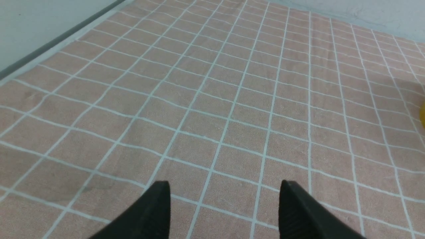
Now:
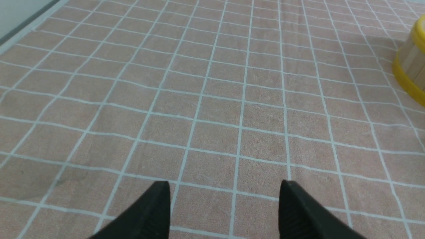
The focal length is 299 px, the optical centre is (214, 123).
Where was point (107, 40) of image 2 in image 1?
[144, 57]
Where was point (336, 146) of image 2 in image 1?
[358, 186]
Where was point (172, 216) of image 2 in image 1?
[189, 236]
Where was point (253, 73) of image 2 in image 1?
[280, 103]
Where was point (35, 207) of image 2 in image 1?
[61, 210]
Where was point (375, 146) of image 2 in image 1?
[398, 192]
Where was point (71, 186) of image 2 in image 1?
[98, 194]
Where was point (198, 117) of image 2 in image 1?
[223, 141]
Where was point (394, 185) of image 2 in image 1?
[415, 235]
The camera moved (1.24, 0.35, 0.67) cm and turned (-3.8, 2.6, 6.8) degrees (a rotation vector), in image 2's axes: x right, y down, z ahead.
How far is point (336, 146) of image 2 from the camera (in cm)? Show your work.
Same point in image 1: (358, 186)
Lens distortion: small
Corrected for the turn = (358, 186) rotated by (3.8, -2.6, -6.8) degrees = (345, 148)
Disparity in x = 345 - 336 = 9 px, too small to triangulate
Estimated depth ≈ 29.1 cm
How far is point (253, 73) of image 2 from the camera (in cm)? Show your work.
Same point in image 1: (280, 103)
Lens distortion: small
Corrected for the turn = (280, 103) rotated by (3.8, -2.6, -6.8) degrees = (262, 76)
Disparity in x = 262 - 253 = 9 px, too small to triangulate
Estimated depth ≈ 36.6 cm
